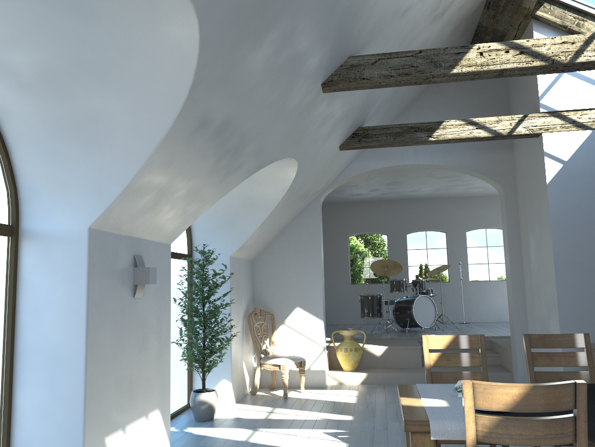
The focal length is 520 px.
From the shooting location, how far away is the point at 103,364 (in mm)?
3409

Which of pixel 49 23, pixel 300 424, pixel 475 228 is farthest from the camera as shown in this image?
pixel 475 228

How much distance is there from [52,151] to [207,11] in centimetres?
145

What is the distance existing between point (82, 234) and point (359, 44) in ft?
8.79

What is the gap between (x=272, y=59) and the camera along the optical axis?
3.42 m

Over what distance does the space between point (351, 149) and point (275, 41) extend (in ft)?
10.8

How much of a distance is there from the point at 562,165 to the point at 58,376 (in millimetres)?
5474

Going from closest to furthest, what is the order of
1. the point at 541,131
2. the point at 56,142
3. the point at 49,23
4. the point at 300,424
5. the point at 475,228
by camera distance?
the point at 49,23
the point at 56,142
the point at 300,424
the point at 541,131
the point at 475,228

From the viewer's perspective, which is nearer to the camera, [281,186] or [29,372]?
[29,372]

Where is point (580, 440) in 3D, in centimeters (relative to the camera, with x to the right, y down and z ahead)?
(110, 84, 200)

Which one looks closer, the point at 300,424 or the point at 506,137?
the point at 300,424

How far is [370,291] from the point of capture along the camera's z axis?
12350 millimetres

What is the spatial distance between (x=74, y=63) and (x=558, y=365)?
12.6 feet

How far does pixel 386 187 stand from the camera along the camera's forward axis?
35.5 ft

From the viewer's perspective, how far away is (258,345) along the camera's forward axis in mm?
7442

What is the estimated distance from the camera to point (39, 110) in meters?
3.14

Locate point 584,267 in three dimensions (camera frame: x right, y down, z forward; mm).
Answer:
(3180, 485, 5702)

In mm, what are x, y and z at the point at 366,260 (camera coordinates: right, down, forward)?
(1678, 899, 12559)

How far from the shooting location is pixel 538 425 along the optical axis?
2.00 meters

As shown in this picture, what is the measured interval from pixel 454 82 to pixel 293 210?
2.99m

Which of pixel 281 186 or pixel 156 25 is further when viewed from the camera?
pixel 281 186

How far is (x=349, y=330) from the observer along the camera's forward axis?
24.9 feet

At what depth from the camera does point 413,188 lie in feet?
36.4
